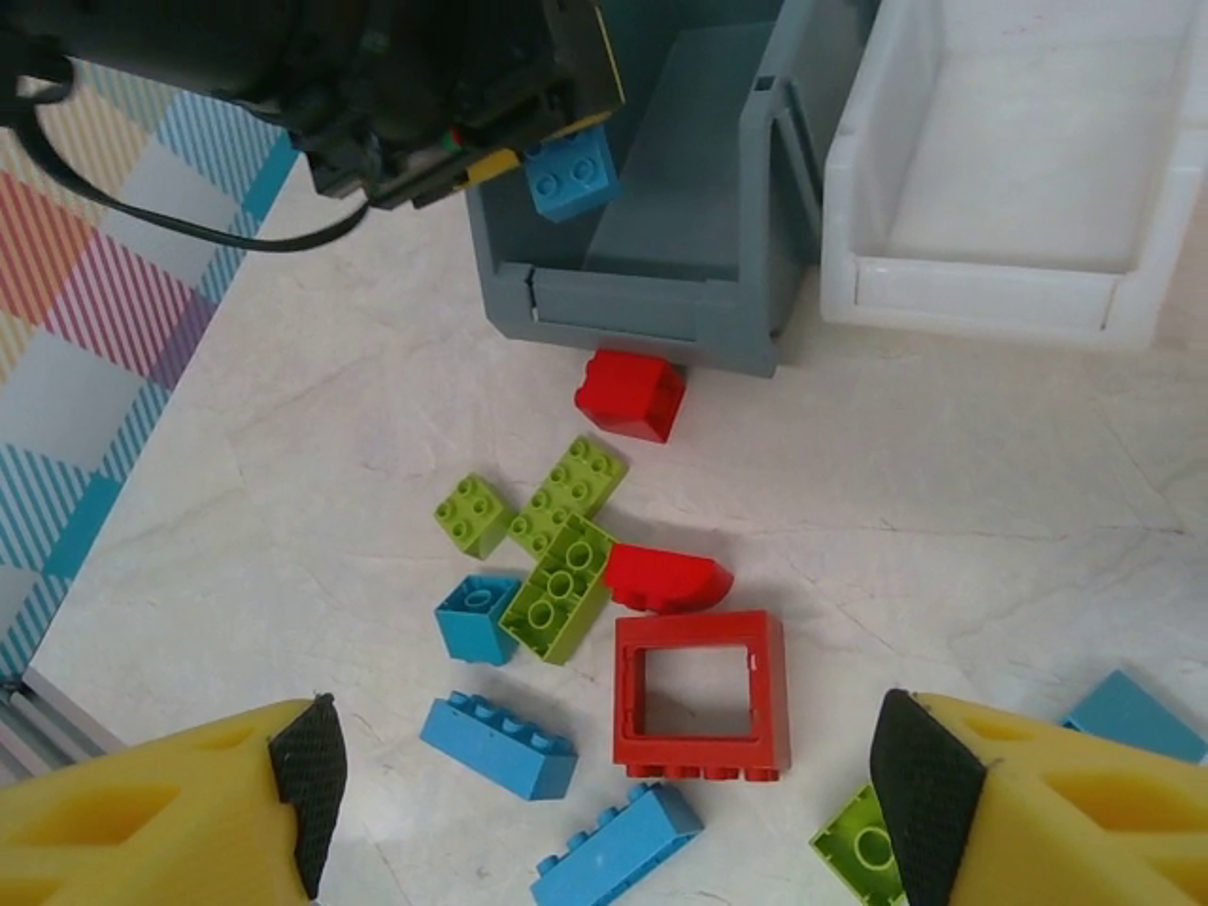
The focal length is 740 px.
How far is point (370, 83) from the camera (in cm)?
18.8
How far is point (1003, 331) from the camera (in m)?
0.286
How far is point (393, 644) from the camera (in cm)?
39.6
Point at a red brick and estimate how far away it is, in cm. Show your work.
Location: (631, 395)
Edge pixels: (582, 381), (680, 406)
Size in the image = sqrt((680 - 582)^2 + (406 - 381)^2) = 101 px
True size: about 5.0 cm
Distance = focal length * true size / size in the image = 740 * 5.0 / 101 = 36.6 cm
